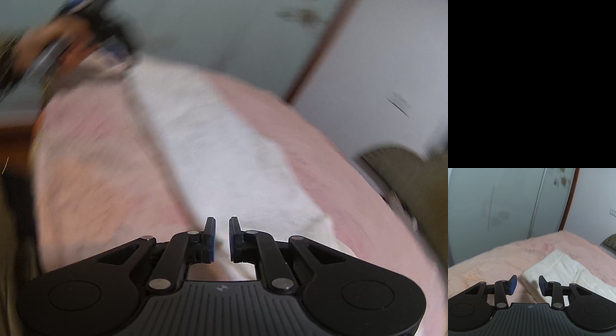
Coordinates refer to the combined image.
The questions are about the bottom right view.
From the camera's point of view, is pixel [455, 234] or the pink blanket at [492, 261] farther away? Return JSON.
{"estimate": "pixel [455, 234]"}
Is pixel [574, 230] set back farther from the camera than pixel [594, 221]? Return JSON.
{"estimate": true}
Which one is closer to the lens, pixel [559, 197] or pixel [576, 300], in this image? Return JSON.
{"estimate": "pixel [576, 300]"}
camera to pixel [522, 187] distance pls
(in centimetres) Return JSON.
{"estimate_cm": 62.0}
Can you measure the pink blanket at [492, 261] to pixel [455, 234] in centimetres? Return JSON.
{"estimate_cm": 38.6}
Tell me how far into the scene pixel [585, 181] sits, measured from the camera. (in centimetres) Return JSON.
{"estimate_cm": 108.3}
